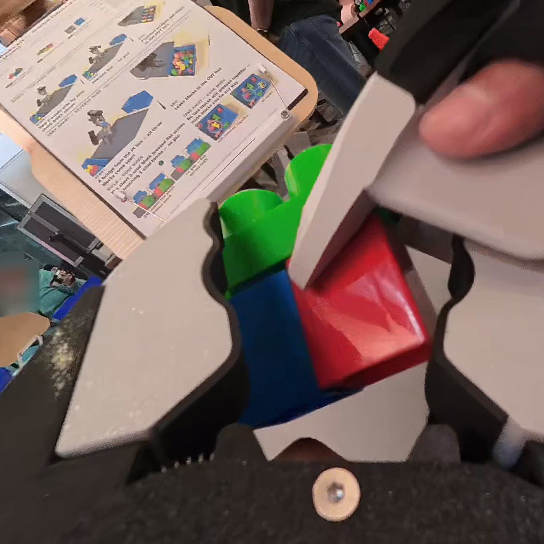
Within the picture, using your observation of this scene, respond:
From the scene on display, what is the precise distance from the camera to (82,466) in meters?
0.066

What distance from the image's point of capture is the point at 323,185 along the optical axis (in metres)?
0.094

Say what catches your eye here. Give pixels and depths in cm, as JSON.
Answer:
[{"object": "red block", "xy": [360, 314], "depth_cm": 10.1}, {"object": "blue block", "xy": [266, 338], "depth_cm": 11.8}]

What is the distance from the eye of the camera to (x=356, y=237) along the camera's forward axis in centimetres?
10.6

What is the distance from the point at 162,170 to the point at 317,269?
45.2 cm

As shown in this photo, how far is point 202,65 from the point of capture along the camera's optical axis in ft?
1.710

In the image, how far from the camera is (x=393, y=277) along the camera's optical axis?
9.8 centimetres

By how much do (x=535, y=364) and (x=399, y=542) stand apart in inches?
1.55

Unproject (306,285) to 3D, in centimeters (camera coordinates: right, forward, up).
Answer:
(1.1, 10.5, -0.2)

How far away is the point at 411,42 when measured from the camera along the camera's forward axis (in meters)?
0.078

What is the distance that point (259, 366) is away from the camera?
0.388 feet

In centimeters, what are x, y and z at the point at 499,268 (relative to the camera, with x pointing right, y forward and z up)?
(5.5, 8.4, 0.1)

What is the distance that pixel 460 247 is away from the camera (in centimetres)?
9.4

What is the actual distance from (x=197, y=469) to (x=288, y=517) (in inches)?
0.54
